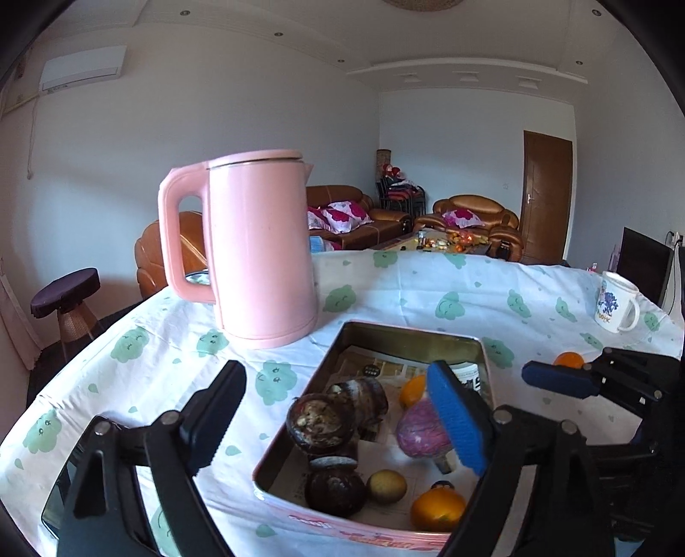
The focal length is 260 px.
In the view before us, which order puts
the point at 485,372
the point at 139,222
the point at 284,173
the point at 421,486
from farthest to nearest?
1. the point at 139,222
2. the point at 284,173
3. the point at 485,372
4. the point at 421,486

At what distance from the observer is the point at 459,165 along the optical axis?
11.704 ft

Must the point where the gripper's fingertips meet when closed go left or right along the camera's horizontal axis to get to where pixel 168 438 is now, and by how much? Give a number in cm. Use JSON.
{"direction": "left", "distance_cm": 5.1}

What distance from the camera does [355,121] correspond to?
357.6 cm

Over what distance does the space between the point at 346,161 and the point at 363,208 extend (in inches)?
33.78

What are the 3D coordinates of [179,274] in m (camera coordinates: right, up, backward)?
(-0.183, 0.022, -0.268)

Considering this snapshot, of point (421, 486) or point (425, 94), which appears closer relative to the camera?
point (421, 486)

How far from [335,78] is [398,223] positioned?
246.1 centimetres

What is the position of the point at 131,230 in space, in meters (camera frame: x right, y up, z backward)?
(-1.698, 0.524, -1.652)

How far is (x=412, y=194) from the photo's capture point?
3795 millimetres

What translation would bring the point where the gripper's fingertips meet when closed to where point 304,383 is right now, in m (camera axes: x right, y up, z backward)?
(-0.032, -0.058, -0.125)

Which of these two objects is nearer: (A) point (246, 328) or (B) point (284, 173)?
(B) point (284, 173)

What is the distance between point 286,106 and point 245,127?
0.69m

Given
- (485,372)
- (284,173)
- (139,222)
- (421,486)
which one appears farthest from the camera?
(139,222)

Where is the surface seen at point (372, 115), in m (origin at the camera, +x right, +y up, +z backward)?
(0.669, 3.183, -3.869)

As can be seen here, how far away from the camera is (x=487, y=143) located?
315.5cm

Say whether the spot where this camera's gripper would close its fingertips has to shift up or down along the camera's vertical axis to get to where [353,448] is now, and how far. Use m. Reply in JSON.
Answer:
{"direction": "down", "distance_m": 0.073}

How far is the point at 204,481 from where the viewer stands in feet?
0.47

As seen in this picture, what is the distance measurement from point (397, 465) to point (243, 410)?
145mm

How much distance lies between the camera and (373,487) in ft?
0.44

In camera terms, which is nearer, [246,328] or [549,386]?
[549,386]

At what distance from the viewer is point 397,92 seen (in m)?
3.62

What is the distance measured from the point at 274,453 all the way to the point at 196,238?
119.6 cm

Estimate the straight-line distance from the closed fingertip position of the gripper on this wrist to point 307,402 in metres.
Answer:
0.04

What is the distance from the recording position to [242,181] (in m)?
0.24

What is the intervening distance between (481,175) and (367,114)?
2.19 m

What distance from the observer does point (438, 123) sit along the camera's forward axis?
3.49 m
